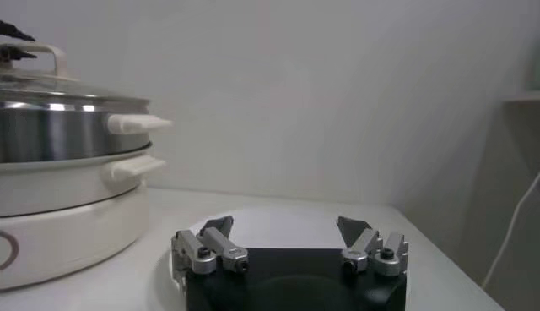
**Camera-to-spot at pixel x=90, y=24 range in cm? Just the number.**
65.9

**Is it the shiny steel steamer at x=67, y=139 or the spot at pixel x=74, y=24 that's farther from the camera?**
spot at pixel x=74, y=24

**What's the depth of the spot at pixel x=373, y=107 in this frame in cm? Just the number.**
64.0

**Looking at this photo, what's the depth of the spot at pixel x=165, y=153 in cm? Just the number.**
69.6

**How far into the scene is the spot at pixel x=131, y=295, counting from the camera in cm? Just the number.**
31.5

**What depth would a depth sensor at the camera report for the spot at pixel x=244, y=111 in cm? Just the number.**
66.6

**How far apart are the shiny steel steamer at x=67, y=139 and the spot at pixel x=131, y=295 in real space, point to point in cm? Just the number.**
19.0

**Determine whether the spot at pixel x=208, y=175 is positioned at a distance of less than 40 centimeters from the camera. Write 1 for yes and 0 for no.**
0

